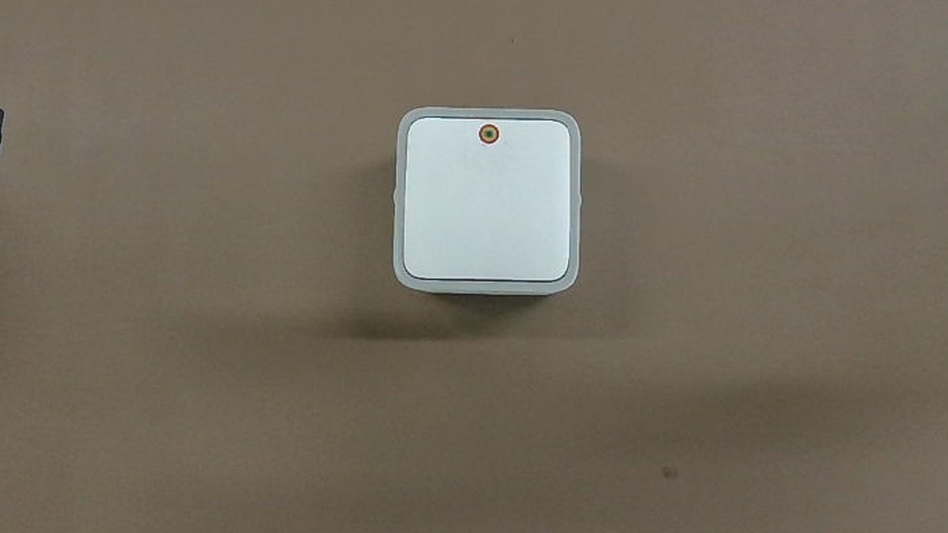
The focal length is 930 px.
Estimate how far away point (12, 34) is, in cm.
89.4
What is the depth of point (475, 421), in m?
0.85
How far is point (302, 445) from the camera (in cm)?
85.0
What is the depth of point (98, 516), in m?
0.83
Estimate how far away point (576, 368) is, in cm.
86.1
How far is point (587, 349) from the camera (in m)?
0.86
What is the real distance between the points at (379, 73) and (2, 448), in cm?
48.4
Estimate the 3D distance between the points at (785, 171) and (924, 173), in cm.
13.3
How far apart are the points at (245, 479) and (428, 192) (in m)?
0.33
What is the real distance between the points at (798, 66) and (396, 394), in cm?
49.6
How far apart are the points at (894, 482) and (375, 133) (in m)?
0.58
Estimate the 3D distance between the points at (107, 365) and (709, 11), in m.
0.66
